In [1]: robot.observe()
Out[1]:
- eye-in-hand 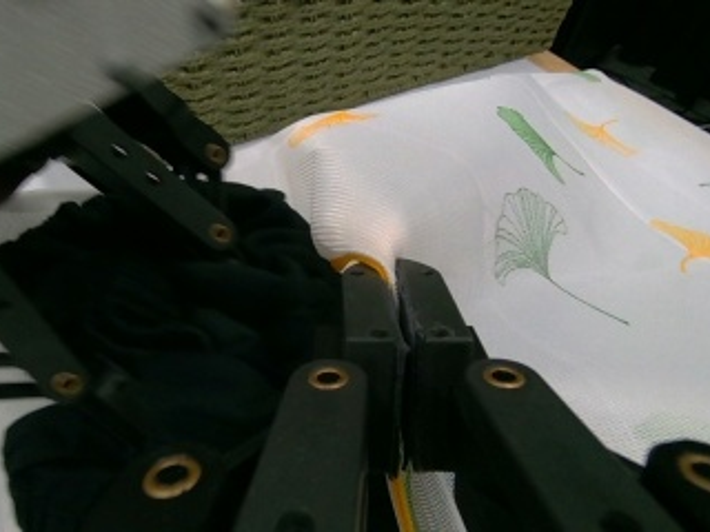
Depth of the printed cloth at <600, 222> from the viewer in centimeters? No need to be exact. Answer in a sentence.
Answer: The printed cloth at <600, 222> is at a depth of 29 cm.
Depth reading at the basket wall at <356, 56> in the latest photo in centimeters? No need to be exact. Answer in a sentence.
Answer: From where the picture was taken, the basket wall at <356, 56> in the latest photo is about 32 cm away.
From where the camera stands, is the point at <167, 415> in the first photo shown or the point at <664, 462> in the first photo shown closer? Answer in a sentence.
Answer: In the comparison between the point at <167, 415> in the first photo shown and the point at <664, 462> in the first photo shown, the closer to the camera is the point at <664, 462> in the first photo shown.
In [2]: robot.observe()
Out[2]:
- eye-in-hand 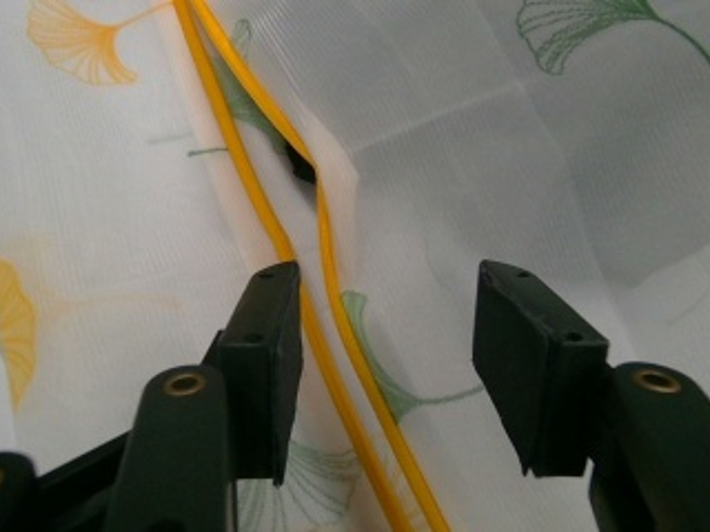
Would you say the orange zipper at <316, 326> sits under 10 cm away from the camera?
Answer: No.
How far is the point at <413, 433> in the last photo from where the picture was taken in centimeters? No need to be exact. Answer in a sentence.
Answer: The picture puts the point at <413, 433> in the last photo at a depth of 15 cm.
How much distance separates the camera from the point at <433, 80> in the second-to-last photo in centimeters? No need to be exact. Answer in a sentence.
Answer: Seen from the camera, the point at <433, 80> in the second-to-last photo lies at a depth of 39 cm.
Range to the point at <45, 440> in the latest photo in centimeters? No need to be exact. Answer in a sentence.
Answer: The estimated depth of the point at <45, 440> in the latest photo from the camera is 13 cm.
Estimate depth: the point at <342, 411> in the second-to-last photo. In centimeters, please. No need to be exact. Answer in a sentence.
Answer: The point at <342, 411> in the second-to-last photo is at a depth of 7 cm.
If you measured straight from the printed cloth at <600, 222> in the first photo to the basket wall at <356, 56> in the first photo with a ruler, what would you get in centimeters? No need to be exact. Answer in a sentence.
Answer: In the real scene, the printed cloth at <600, 222> in the first photo and the basket wall at <356, 56> in the first photo are separated by 19 cm, point to point.
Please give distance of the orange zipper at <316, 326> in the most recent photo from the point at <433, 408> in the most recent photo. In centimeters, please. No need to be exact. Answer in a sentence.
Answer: Going straight from the orange zipper at <316, 326> in the most recent photo to the point at <433, 408> in the most recent photo covers 5 cm.
